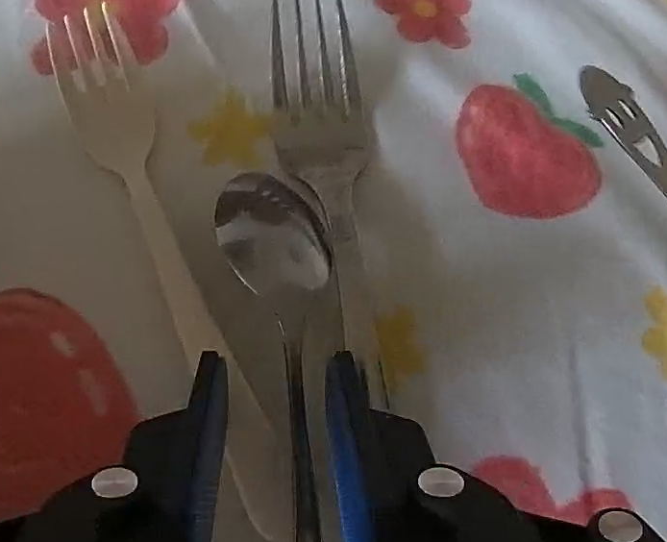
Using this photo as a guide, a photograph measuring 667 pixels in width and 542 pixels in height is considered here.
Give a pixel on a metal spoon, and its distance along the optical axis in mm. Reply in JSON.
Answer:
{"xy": [273, 232], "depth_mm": 146}

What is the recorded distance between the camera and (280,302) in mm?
144

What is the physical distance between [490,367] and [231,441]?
68mm

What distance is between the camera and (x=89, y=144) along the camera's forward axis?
0.156m

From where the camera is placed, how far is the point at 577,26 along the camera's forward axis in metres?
0.197

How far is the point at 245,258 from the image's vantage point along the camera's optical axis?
14.4 centimetres

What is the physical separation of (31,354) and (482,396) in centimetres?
11.5

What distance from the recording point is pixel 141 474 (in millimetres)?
83

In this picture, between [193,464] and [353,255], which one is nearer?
[193,464]

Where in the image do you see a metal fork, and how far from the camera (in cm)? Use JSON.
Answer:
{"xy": [317, 107], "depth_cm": 16.9}

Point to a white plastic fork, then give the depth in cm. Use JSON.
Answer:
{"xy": [107, 107], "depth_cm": 16.1}

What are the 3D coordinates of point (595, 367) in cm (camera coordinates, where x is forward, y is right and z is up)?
(15.2, 7.3, -2.8)

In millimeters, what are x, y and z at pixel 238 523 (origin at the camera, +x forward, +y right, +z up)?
(129, -21, -59)

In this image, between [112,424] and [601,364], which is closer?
[112,424]

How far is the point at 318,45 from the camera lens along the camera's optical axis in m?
0.177

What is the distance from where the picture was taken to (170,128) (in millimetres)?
161

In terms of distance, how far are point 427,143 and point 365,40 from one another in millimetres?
42

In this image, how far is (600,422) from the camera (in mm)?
147
